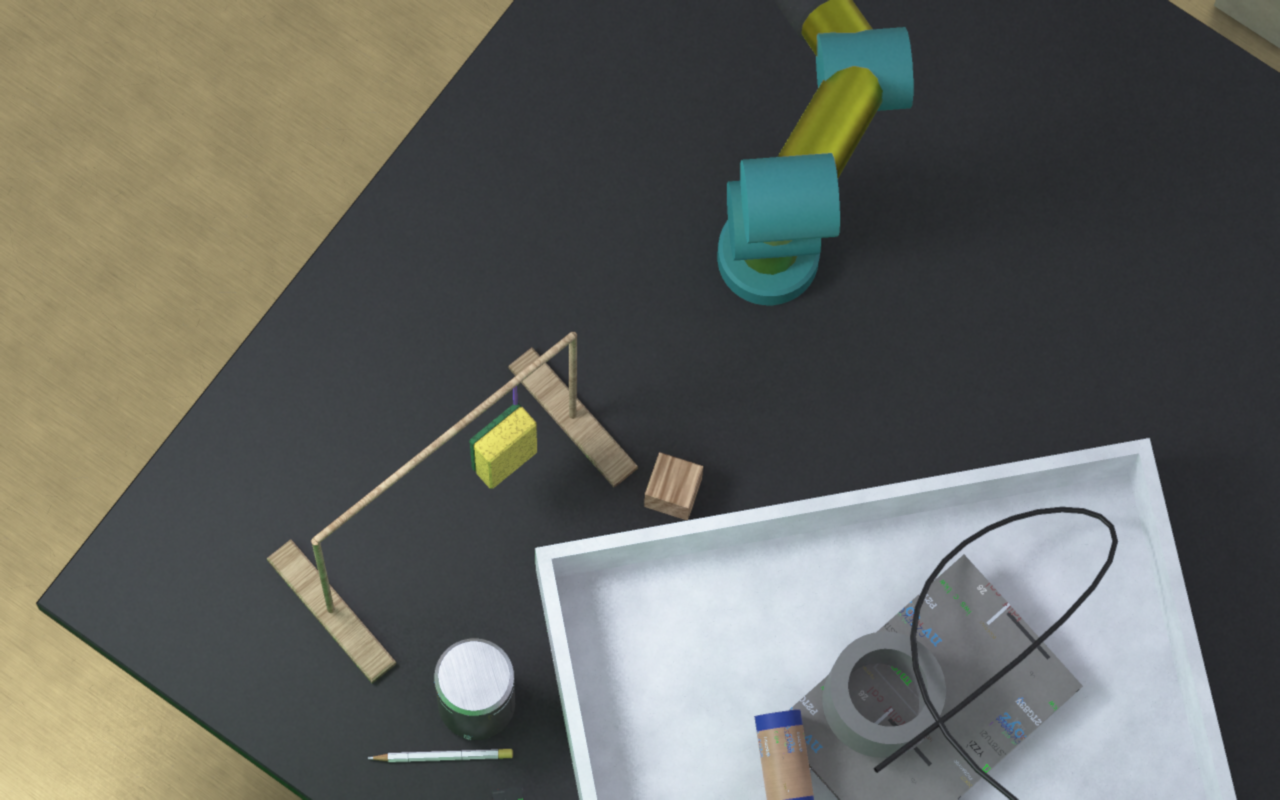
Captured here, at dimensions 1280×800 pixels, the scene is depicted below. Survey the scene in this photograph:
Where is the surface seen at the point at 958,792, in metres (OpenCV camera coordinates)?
(0.302, 0.372, 3.739)

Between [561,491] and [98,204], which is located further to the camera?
[98,204]

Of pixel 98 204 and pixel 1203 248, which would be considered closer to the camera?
pixel 1203 248

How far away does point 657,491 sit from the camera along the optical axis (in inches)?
149.70

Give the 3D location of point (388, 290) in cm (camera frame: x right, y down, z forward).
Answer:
(-24.9, -10.8, 390.8)

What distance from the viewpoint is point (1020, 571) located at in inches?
150.68

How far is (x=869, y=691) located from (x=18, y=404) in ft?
4.232

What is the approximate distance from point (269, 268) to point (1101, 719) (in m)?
1.316

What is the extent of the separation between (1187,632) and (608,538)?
1.823 ft

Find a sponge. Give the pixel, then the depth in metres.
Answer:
(503,445), 3.661 metres

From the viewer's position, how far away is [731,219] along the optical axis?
149.71 inches

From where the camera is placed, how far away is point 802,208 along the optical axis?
3.578m

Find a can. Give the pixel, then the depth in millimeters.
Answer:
[475,689], 3672 millimeters

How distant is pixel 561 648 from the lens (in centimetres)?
372.2

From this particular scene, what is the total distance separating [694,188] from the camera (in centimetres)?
394.6

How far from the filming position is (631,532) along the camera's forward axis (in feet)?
12.328

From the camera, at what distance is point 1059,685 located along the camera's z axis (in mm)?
3767

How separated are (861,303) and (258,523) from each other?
0.633m

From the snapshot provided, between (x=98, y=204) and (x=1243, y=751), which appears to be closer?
(x=1243, y=751)
